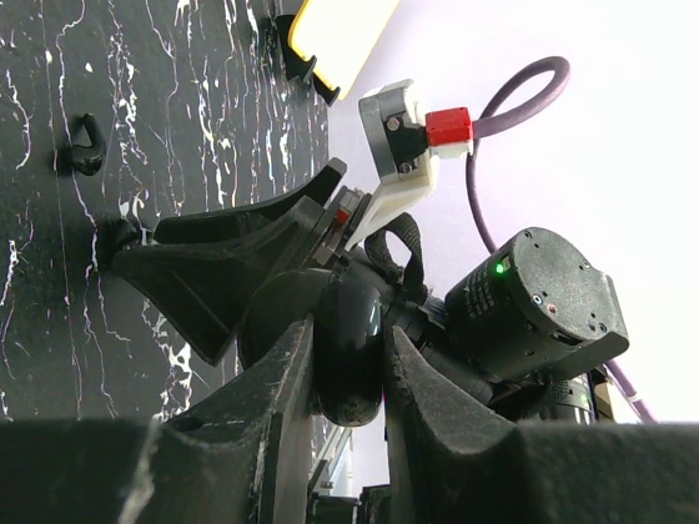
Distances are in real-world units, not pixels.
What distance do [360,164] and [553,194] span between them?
31.6 cm

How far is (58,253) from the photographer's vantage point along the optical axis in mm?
226

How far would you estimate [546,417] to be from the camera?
256 mm

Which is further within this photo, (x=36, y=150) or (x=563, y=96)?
(x=563, y=96)

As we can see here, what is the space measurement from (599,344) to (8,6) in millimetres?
293

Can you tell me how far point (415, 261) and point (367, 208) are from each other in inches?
1.33

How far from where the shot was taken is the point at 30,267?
0.210 m

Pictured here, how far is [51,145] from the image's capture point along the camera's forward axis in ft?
0.735

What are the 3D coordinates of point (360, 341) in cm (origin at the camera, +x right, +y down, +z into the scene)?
(0.3, 2.1, 13.1)

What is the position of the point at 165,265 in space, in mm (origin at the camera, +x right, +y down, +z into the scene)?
(-93, 2, 248)

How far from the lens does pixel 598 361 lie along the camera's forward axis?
22.9 cm

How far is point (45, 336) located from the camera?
0.217 m

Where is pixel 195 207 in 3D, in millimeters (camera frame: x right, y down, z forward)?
(-112, -39, 358)

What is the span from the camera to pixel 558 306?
0.652 ft

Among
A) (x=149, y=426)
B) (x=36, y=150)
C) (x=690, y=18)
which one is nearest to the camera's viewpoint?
(x=149, y=426)

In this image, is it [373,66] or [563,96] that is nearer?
[563,96]

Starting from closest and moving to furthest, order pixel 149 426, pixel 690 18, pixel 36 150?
pixel 149 426
pixel 36 150
pixel 690 18

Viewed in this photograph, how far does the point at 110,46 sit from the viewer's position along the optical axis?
267 mm

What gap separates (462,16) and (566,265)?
701 millimetres

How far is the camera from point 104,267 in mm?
257

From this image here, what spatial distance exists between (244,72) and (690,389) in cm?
78.2

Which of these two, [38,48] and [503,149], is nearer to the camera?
[38,48]

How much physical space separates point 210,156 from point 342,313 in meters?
0.289
